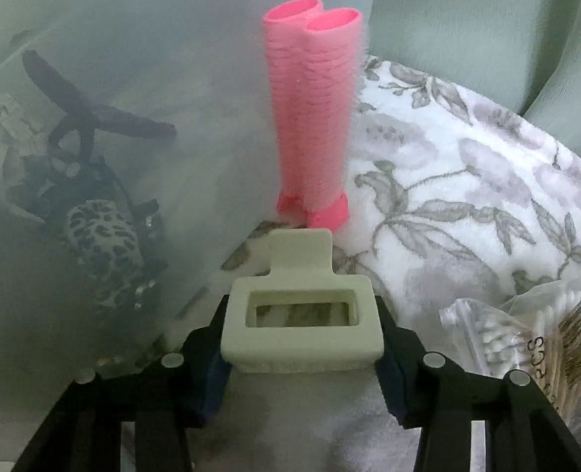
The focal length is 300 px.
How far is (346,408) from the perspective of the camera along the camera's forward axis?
0.353ft

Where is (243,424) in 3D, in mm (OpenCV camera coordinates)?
(-20, 77, 106)

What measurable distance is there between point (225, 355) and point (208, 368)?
0.010m

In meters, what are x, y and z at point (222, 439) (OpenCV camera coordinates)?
(-0.028, 0.083, 0.102)

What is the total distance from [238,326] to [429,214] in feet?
0.403

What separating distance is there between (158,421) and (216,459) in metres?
0.059

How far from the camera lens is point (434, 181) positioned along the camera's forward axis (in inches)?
6.87

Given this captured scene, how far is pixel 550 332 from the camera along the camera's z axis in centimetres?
11.3

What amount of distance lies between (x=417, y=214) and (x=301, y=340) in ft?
0.349

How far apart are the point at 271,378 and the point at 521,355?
0.122m

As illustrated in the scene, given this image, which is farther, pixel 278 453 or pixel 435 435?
pixel 278 453

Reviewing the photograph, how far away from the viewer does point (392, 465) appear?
0.303 ft

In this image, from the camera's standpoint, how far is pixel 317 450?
0.099 m

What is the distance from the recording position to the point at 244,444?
10.1cm

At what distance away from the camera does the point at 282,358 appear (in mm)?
92

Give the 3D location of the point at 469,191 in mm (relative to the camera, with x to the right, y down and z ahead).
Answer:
(115, -28, 170)

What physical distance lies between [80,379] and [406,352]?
0.101m

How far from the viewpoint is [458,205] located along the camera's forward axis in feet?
0.540

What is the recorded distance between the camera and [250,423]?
0.106 m

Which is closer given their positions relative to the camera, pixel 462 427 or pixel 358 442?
pixel 462 427

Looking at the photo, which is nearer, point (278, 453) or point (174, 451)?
point (174, 451)
